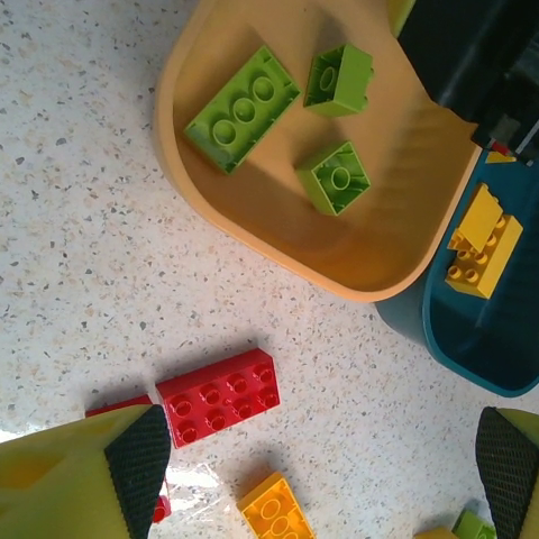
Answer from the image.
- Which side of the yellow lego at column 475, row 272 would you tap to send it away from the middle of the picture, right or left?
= left
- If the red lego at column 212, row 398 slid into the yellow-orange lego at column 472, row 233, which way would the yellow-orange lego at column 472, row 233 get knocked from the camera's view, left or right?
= right
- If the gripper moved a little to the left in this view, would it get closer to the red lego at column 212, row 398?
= yes
